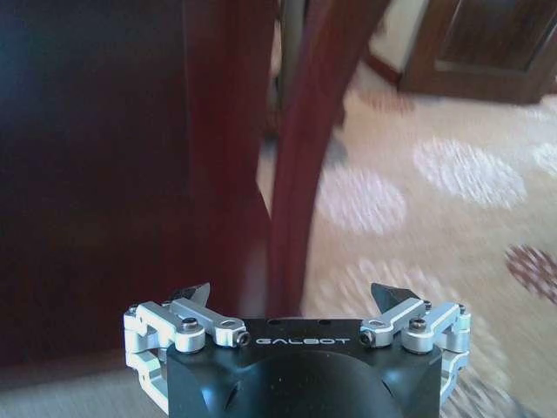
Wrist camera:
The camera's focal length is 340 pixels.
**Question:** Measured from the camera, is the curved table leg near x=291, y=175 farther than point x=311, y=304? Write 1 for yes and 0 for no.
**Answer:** 0

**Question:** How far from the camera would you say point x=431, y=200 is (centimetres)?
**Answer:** 110.7 cm

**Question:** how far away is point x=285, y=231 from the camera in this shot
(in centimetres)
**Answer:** 52.9 cm

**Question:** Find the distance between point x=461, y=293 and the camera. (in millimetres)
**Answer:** 842 mm

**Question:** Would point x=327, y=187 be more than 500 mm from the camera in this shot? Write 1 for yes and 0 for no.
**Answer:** 1

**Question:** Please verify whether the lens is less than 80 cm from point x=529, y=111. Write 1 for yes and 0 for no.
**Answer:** 0

